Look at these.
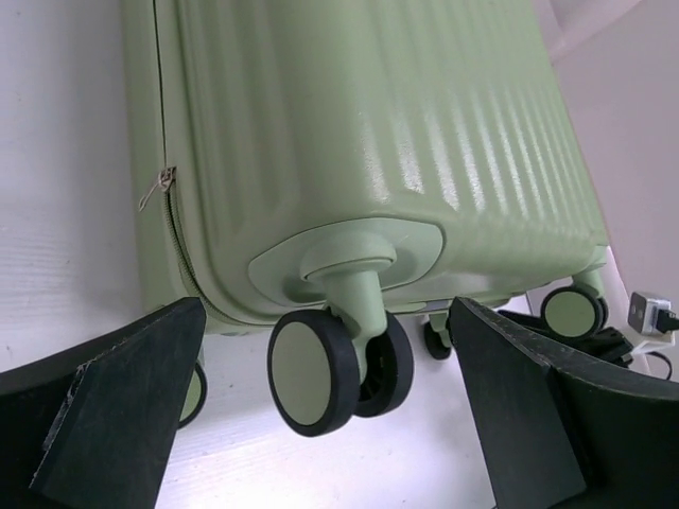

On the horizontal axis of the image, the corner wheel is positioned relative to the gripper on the right.
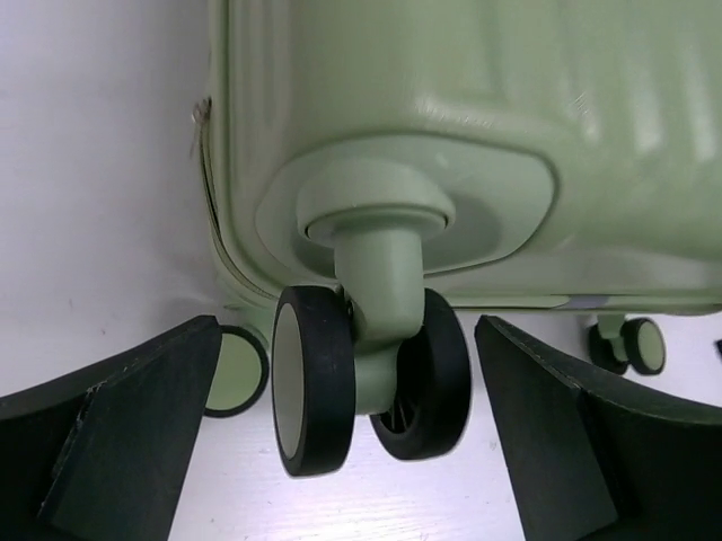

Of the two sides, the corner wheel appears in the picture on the left.
